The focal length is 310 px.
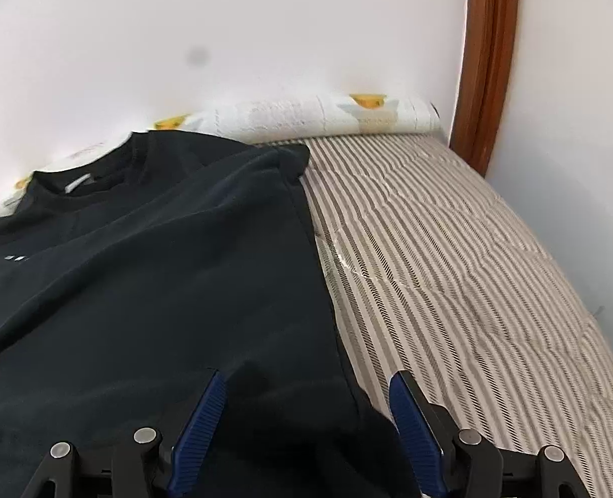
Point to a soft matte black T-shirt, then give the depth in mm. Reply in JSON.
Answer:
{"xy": [125, 280], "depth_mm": 172}

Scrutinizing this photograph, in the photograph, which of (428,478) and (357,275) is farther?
(357,275)

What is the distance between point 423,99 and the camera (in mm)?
392

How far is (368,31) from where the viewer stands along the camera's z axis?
0.33 m

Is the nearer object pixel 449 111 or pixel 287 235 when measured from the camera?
pixel 287 235

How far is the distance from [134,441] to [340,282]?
163 millimetres

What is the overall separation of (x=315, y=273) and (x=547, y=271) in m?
0.21

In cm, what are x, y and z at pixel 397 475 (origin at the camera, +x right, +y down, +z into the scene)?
(4.2, 10.0, 10.7)

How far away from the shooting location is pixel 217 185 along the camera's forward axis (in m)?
0.23

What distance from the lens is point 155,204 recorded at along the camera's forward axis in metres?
0.24

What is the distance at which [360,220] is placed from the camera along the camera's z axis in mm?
250

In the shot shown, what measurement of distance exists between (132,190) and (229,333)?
0.738 feet

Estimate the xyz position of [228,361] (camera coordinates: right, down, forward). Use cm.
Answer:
(-3.7, 5.2, 13.5)

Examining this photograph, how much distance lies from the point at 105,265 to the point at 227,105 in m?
0.26

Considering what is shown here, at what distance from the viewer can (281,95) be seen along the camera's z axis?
365 millimetres

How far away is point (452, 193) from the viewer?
0.931 ft

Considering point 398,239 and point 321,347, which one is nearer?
point 321,347

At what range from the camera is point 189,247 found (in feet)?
0.60
